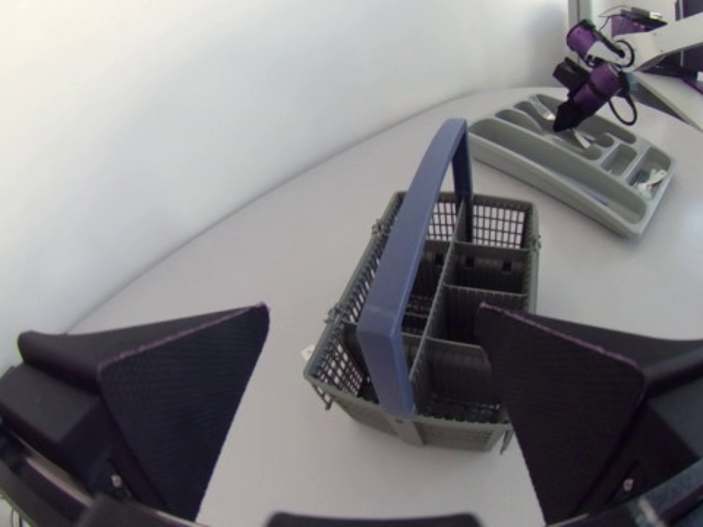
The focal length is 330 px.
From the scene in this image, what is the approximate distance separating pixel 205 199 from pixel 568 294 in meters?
0.63

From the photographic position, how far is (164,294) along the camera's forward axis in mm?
522

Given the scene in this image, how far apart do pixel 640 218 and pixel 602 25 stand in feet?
4.11

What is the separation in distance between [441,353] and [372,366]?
3.72 inches

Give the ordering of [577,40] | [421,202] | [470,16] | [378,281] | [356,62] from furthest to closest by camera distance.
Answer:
[470,16], [356,62], [577,40], [421,202], [378,281]

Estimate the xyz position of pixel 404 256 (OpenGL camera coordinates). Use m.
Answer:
(0.025, 0.003, -0.154)

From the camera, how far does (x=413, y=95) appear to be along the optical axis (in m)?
0.72

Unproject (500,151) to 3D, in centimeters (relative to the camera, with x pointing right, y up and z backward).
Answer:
(23.5, 17.6, -46.8)

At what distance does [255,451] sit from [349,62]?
690mm

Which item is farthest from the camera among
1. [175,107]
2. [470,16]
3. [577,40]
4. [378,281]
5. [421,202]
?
[470,16]

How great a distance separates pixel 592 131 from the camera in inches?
20.19

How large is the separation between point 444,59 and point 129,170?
763 millimetres

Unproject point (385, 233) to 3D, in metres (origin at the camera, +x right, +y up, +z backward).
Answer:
(0.033, 0.029, -0.319)

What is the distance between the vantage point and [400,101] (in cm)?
71.4

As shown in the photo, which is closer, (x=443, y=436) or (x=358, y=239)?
(x=443, y=436)

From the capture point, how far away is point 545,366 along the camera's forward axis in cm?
6.6

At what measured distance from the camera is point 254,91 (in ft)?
1.77

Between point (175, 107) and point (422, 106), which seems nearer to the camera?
point (175, 107)

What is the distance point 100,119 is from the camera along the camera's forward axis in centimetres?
40.6

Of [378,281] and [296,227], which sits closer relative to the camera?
[378,281]

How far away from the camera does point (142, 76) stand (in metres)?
0.41

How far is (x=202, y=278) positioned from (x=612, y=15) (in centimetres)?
168.3

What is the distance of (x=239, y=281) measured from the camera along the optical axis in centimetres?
49.4
